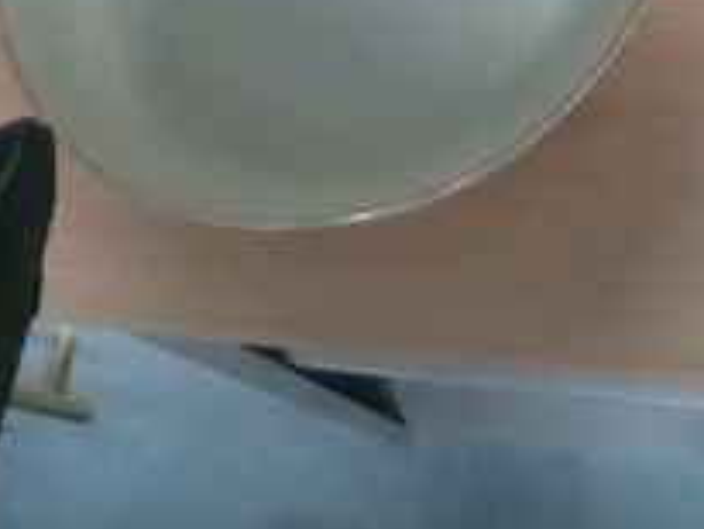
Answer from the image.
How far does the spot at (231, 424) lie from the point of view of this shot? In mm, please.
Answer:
Measured from the camera, the spot at (231, 424) is 1058 mm away.
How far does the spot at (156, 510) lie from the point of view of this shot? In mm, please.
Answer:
Measured from the camera, the spot at (156, 510) is 1059 mm away.
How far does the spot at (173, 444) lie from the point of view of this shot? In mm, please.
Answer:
Measured from the camera, the spot at (173, 444) is 1069 mm away.
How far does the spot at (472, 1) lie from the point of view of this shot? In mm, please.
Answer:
Measured from the camera, the spot at (472, 1) is 243 mm away.
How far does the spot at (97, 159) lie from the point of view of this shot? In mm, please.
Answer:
Measured from the camera, the spot at (97, 159) is 226 mm away.
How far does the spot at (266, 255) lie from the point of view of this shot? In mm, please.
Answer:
Measured from the camera, the spot at (266, 255) is 238 mm away.
